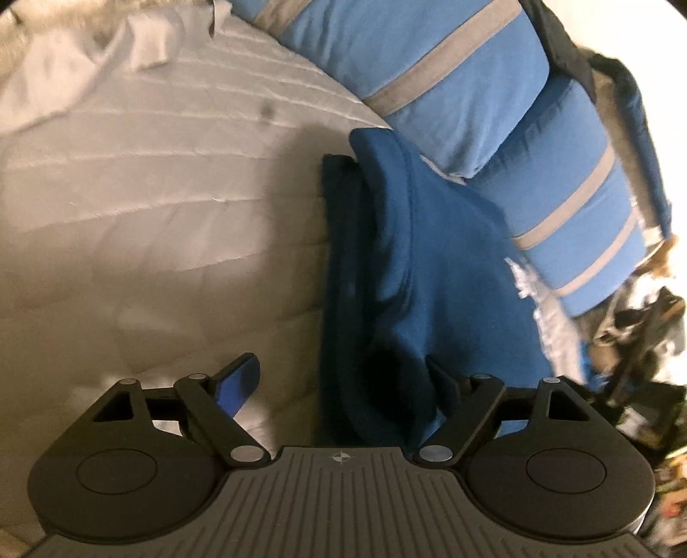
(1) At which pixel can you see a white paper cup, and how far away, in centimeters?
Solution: This image doesn't seem to have a white paper cup in it.
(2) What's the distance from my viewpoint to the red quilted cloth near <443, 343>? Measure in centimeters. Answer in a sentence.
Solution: I don't see any red quilted cloth in this image.
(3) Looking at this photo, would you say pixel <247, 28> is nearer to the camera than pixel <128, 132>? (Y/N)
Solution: N.
